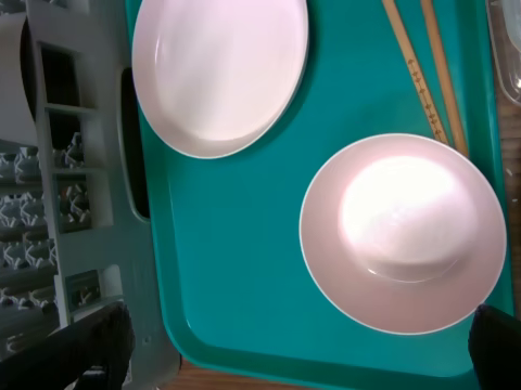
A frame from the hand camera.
approach-axis distance from the fingertips to the teal tray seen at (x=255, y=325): 16.6cm
the teal tray left/right from fingers: left: 4.1cm
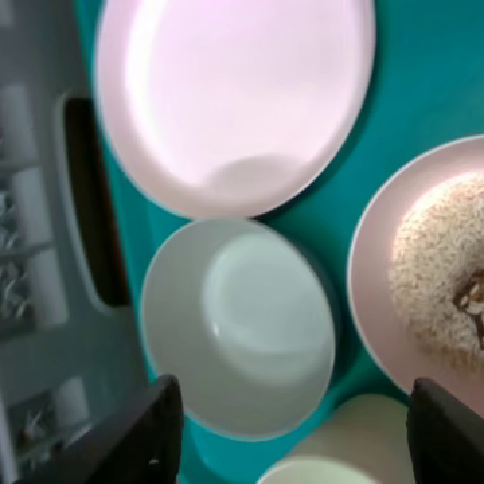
approach-axis distance from the fingertips to the teal tray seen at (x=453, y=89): 15.7cm
the teal tray left/right from fingers: right: 7.9cm
